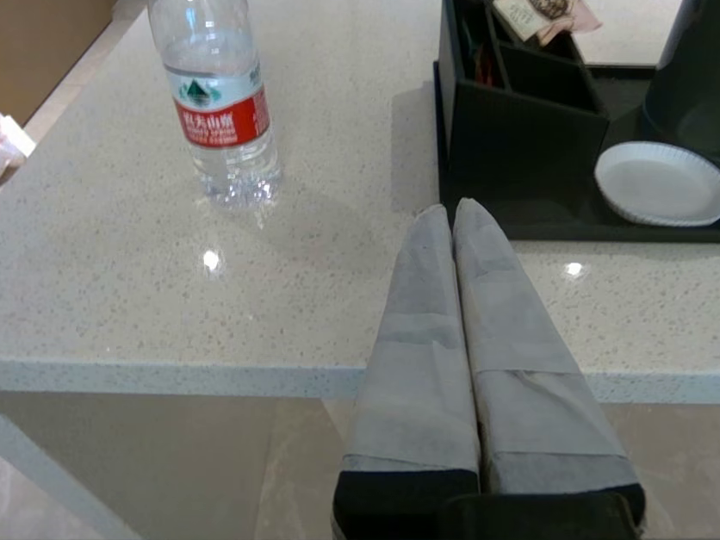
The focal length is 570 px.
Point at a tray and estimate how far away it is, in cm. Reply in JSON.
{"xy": [709, 232], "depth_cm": 41.2}
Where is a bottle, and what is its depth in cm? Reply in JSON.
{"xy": [217, 86], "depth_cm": 36.2}
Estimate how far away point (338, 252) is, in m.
0.411
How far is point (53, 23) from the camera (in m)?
2.269
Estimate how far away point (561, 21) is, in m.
0.512
